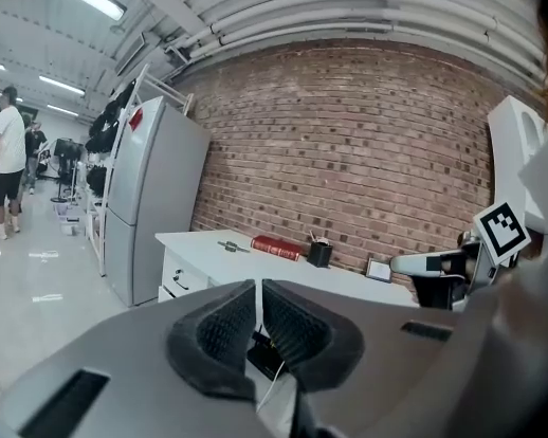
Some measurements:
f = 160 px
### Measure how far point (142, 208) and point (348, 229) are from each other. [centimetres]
126.6 cm

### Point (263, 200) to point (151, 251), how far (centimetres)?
88.9 cm

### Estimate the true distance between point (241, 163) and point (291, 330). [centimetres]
120.6 cm

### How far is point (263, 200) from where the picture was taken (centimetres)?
108.9 cm

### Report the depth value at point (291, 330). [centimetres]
8.2 cm

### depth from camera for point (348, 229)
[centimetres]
90.0 cm

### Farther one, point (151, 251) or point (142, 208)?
point (151, 251)

